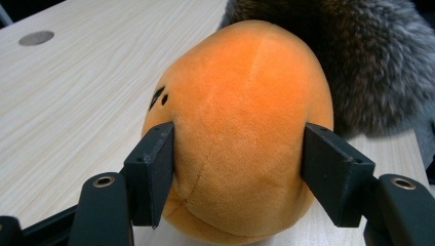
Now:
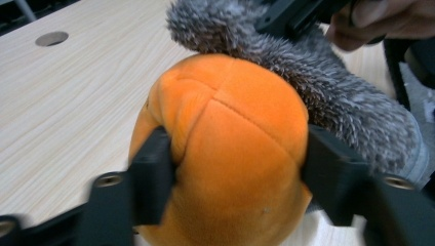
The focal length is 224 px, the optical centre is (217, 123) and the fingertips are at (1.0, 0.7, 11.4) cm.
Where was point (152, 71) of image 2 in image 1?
[146, 63]
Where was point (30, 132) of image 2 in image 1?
[17, 131]
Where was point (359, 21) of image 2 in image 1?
out of view
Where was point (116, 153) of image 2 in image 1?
[114, 146]
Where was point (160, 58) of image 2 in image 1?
[153, 51]
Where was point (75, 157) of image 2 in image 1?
[68, 153]
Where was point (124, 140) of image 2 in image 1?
[122, 133]
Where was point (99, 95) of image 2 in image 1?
[91, 90]
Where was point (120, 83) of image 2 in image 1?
[113, 77]
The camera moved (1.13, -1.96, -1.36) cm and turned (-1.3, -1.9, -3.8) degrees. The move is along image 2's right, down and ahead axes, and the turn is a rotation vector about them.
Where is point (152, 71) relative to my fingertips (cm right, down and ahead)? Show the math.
In image 1: (146, 63)
Lens distortion: small
Corrected for the turn = (146, 63) rotated by (1.3, 1.9, 3.8) degrees = (158, 54)
Disparity in y = 54 − 71 = -17 px
Pixels from centre = 54 − 123 = -69 px
Depth = (focal length × move down − pixels from centre × move ahead) ÷ disparity = (224 × (-1.96) − (-69) × (-1.36)) ÷ (-17) = (-439.04 − 93.84) ÷ (-17) = -532.88 ÷ (-17) = 31.3 cm
Right of the camera = (x − centre x) × depth ÷ focal length = (152 − 217) × 31.3 ÷ 224 = -9.1 cm
Down from the camera = (y − centre y) × depth ÷ focal length = (71 − 123) × 31.3 ÷ 224 = -7.3 cm
Offset = (right, down, depth) − fingertips = (-9.1, -7.3, 31.3) − (1.0, 0.7, 11.4) = (-10.1, -8.0, 19.9) cm
Between the fingers? no
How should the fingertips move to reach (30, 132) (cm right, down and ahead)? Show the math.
In image 1: (17, 131)
Lens distortion: small
Corrected for the turn = (17, 131) rotated by (1.3, 1.9, 3.8) degrees = (30, 113)
Disparity in y = 113 − 132 = -19 px
Pixels from centre = 113 − 123 = -10 px
Depth = (focal length × move down − pixels from centre × move ahead) ÷ disparity = (224 × (-1.96) − (-10) × (-1.36)) ÷ (-19) = (-439.04 − 13.6) ÷ (-19) = -452.64 ÷ (-19) = 23.8 cm
Right of the camera ≈ -20.2 cm
Down from the camera ≈ 1.0 cm
Offset = (right, down, depth) − fingertips = (-20.2, 1.0, 23.8) − (1.0, 0.7, 11.4) = (-21.2, 0.3, 12.4) cm
Between the fingers? no
